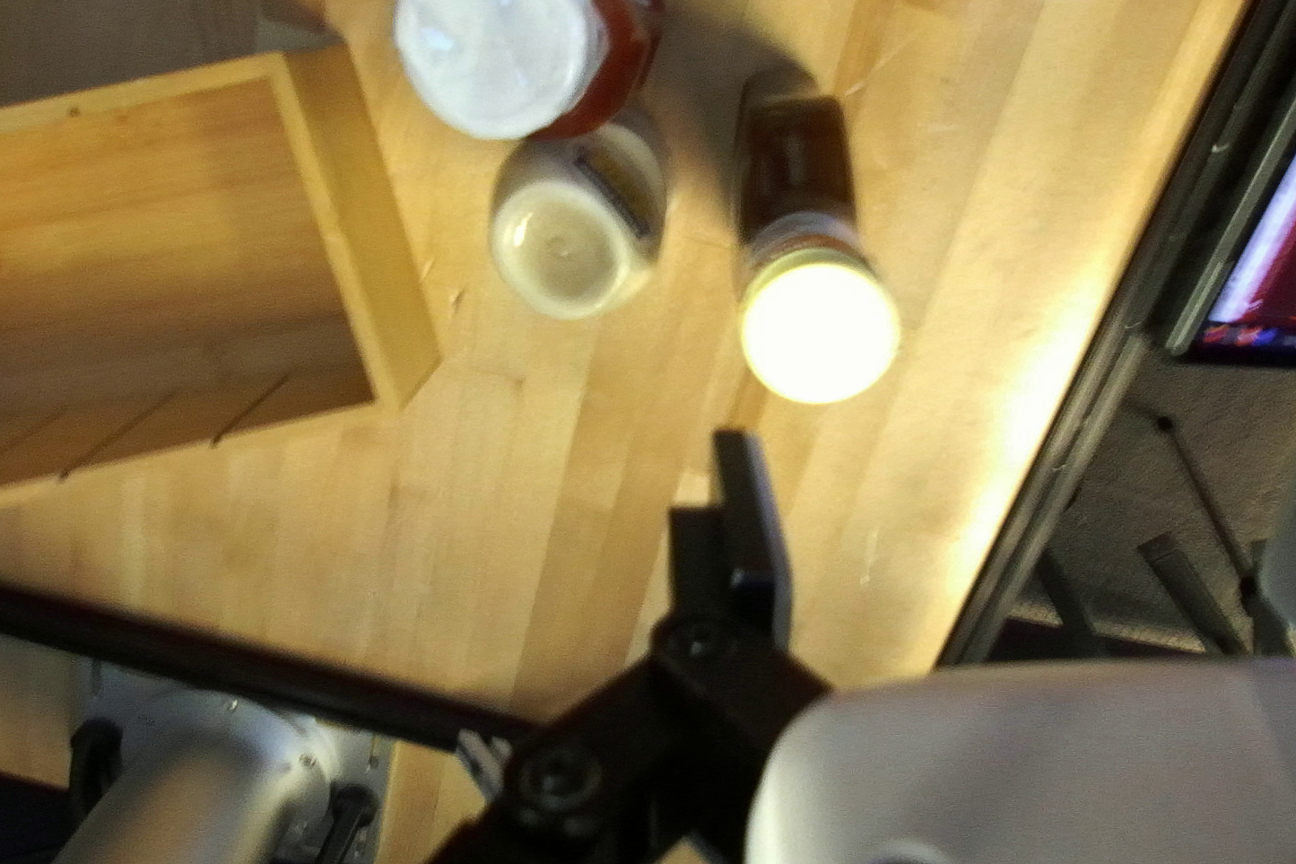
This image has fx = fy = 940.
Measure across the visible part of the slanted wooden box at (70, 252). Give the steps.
Actual size ~ 14.8 cm
Edge pixels: (38, 100), (116, 463)
Size in the image = sqrt((116 - 38)**2 + (463 - 100)**2) = 371 px
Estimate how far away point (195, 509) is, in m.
0.500
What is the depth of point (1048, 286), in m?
0.411
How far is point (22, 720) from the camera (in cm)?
57.6
